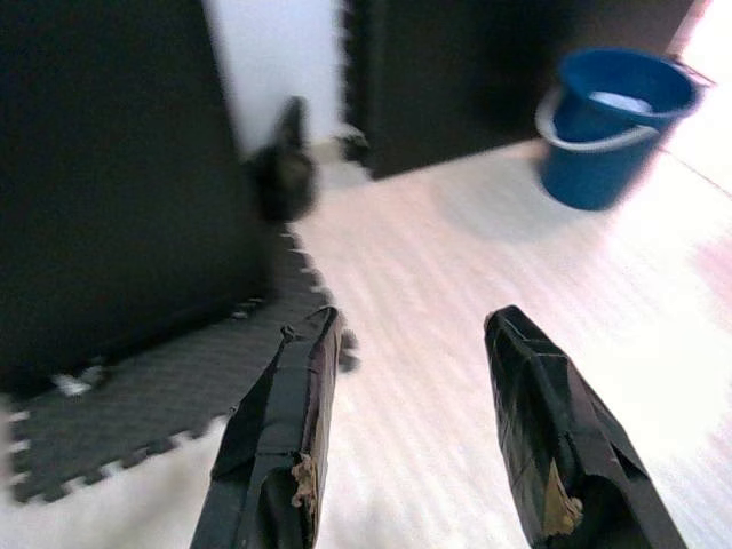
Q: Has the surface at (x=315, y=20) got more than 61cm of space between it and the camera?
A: yes
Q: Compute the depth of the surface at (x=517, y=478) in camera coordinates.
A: 3.3in
